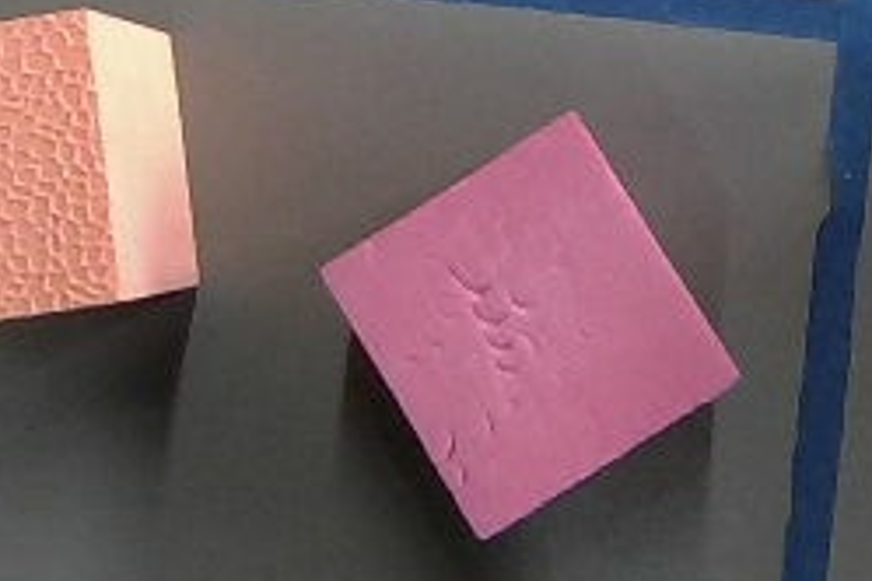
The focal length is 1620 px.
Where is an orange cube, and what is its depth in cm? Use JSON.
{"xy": [5, 169], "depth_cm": 32.8}
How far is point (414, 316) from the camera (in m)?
0.32
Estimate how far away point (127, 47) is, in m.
0.35
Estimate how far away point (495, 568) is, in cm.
36.9
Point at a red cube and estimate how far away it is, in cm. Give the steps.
Location: (527, 320)
Edge pixels: (441, 189), (611, 459)
Apparent size = sqrt((611 - 441)^2 + (459 - 189)^2) = 319 px
True size ≈ 6.1 cm
Distance from the camera = focal length * true size / apparent size = 1620 * 6.1 / 319 = 31.0 cm
